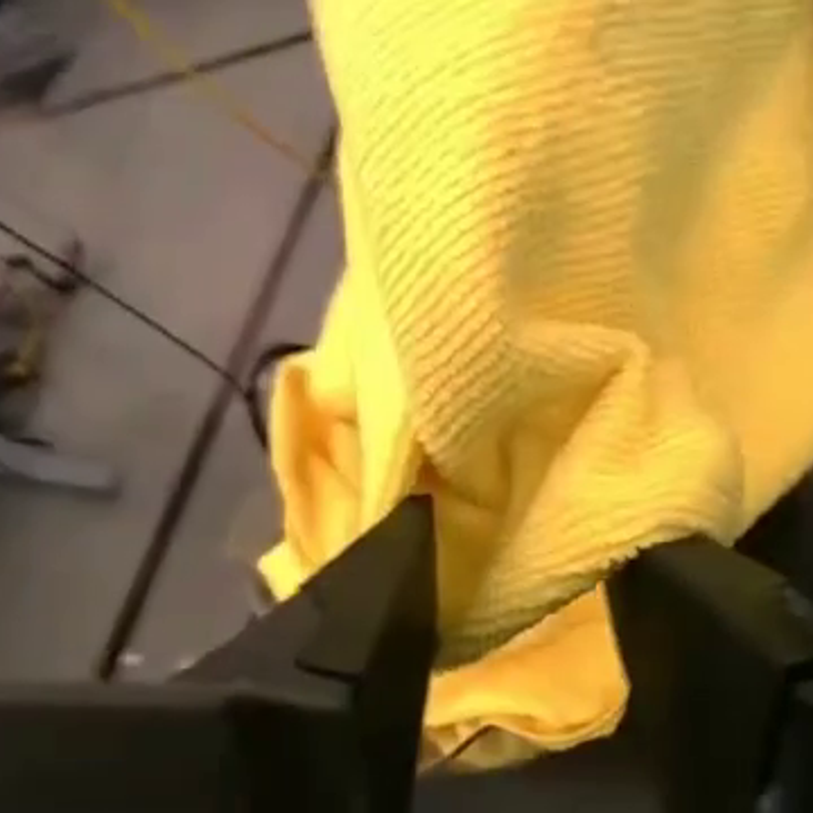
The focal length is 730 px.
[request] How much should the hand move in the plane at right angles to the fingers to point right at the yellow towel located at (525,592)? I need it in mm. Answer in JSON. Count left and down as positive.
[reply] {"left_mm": 1, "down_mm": 2}
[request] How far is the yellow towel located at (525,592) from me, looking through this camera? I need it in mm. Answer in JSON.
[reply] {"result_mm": 100}
